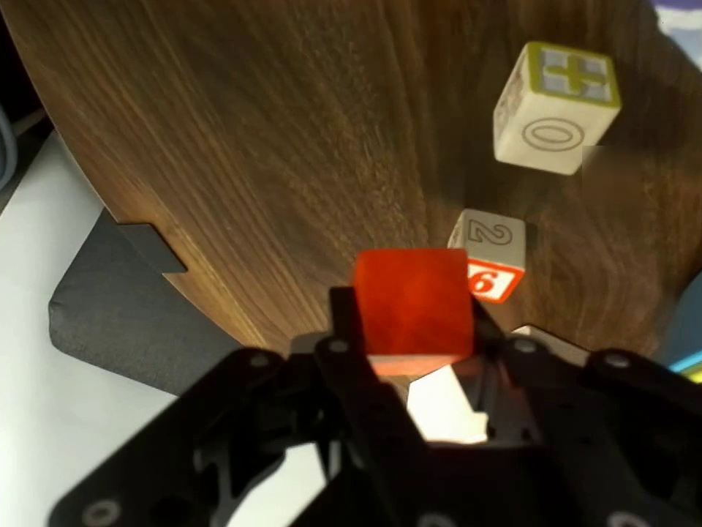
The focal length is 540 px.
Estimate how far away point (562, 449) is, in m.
0.086
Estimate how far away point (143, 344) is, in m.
1.369
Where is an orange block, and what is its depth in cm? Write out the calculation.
Position in the image: (412, 304)
Endpoints: (408, 249), (420, 376)
Size in pixels = √((420 - 408)² + (376 - 249)²) = 128 px
True size ≈ 3.9 cm
Depth = focal length · true size / size in pixels = 540 · 3.9 / 128 = 16.5 cm
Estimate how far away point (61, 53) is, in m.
0.243
